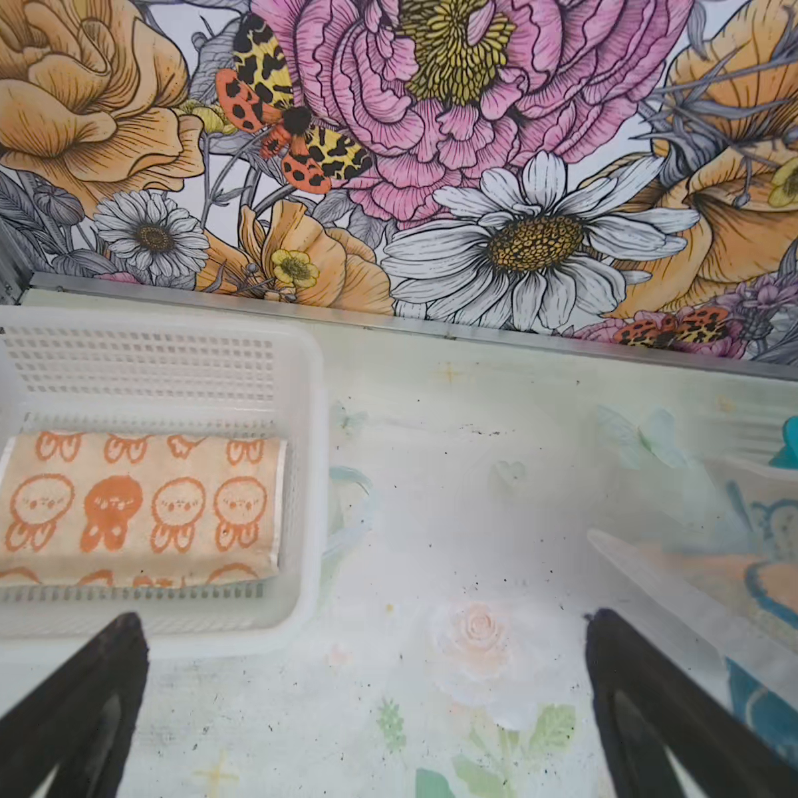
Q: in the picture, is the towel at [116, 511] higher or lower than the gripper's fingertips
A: higher
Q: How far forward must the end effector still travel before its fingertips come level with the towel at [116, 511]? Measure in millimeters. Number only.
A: 265
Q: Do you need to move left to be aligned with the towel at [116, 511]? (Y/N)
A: Y
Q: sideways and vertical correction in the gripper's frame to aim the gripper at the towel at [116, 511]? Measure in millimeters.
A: left: 230; down: 196
